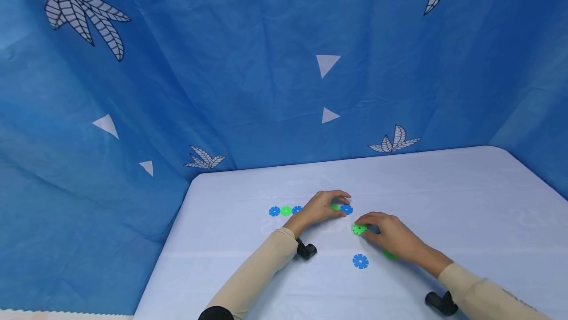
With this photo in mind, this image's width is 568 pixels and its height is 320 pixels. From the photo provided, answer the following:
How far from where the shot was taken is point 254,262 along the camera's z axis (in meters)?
0.375

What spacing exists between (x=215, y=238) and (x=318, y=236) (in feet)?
0.893

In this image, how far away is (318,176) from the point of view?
653 millimetres

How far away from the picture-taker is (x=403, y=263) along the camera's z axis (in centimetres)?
44.0

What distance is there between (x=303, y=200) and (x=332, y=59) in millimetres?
401

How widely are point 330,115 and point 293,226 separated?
12.79 inches

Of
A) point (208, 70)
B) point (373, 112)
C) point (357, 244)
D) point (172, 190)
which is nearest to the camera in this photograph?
point (208, 70)

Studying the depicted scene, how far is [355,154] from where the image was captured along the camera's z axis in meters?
0.668

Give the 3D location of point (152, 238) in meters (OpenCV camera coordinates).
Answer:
(-0.340, 0.222, 0.525)

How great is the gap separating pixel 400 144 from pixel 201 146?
2.027 feet

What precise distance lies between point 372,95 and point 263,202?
0.432 meters

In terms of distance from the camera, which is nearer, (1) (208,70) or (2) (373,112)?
(1) (208,70)

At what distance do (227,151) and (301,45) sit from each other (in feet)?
1.314

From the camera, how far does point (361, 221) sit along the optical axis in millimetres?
482

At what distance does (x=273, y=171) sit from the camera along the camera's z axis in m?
0.703

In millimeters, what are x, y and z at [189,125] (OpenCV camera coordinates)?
(-269, -108, 576)

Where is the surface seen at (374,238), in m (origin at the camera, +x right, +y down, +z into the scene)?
(0.192, 0.186, 0.434)

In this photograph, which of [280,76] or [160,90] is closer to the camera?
[280,76]

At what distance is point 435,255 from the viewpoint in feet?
1.170

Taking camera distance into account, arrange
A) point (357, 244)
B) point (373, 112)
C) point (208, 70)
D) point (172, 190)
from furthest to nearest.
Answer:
point (172, 190) > point (373, 112) > point (357, 244) > point (208, 70)

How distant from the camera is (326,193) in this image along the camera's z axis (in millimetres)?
503

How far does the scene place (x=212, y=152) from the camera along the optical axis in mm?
659

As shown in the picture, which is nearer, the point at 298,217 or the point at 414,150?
the point at 298,217
